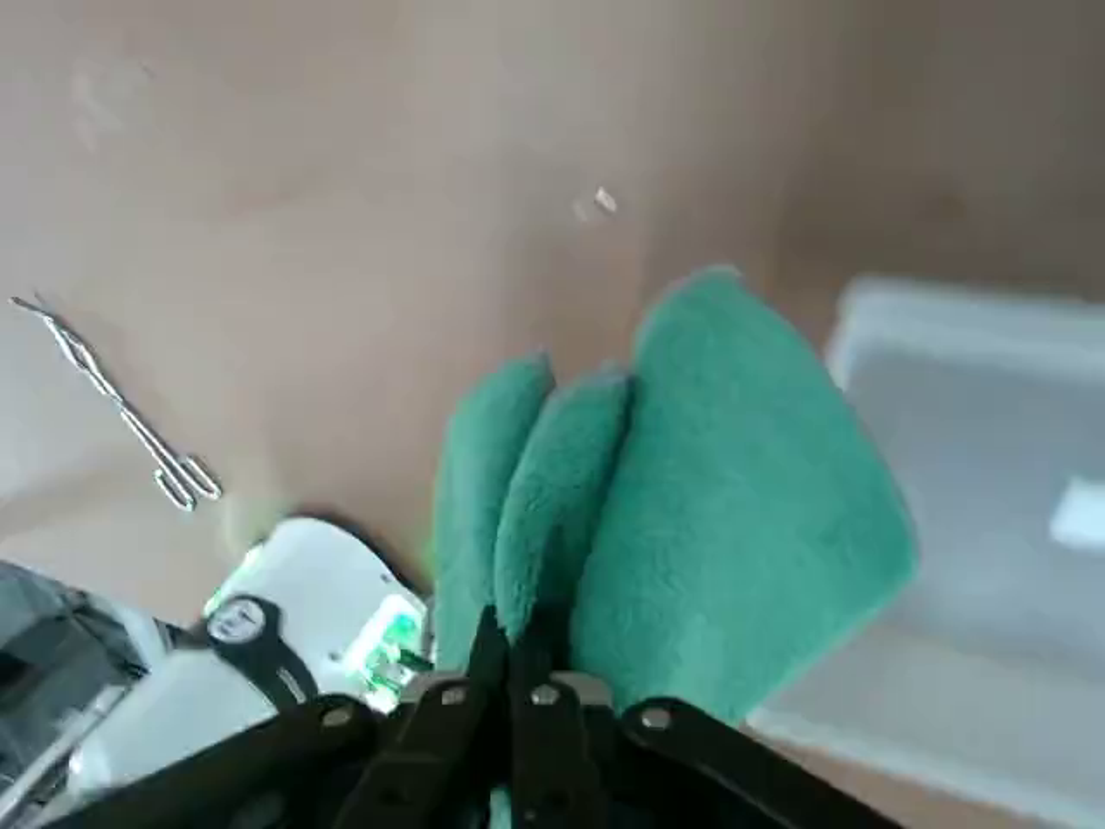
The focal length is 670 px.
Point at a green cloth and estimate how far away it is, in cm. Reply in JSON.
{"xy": [703, 505], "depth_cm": 19.1}
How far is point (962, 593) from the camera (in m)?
0.410
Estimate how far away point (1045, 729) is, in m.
0.438
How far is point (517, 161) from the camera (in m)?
0.374
